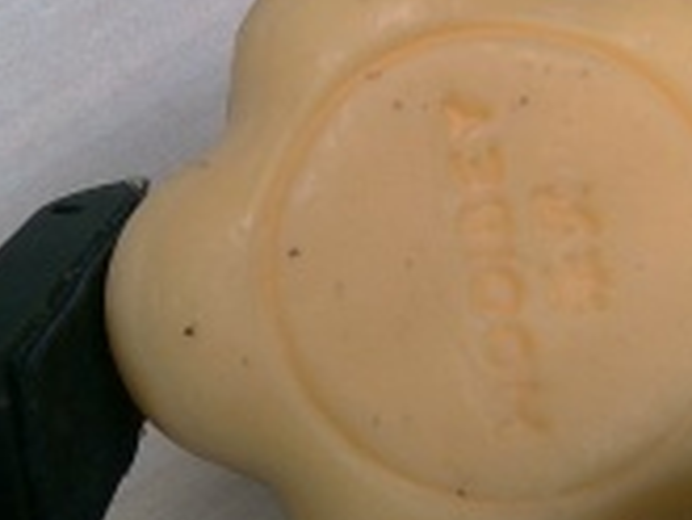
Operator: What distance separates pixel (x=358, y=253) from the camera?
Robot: ~7.3 cm
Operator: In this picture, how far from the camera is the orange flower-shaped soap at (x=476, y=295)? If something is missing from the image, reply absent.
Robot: ~7.2 cm
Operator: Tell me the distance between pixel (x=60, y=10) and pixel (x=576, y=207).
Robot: ~10.3 cm
